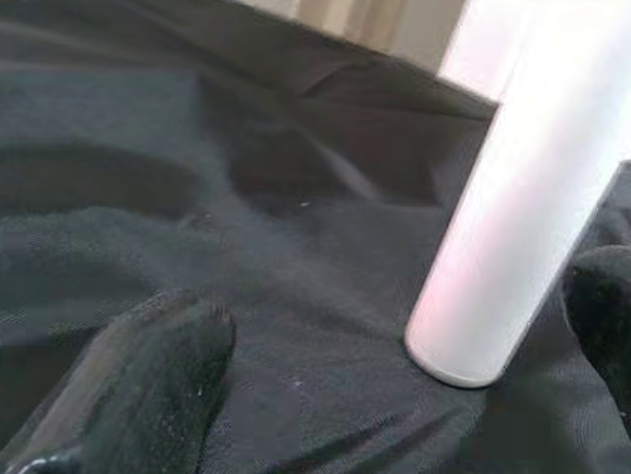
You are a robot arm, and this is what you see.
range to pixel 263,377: 12 cm
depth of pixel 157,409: 7 cm
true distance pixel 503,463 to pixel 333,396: 4 cm
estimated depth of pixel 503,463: 11 cm
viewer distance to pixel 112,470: 6 cm
